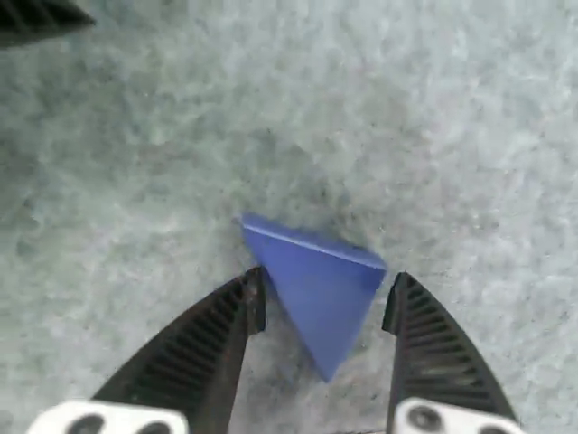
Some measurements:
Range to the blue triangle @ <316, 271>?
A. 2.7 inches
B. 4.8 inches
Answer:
B
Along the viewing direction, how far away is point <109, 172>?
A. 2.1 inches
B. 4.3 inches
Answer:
B
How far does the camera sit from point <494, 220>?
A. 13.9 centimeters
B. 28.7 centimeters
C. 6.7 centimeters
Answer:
A
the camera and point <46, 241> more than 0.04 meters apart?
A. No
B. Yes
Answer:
B
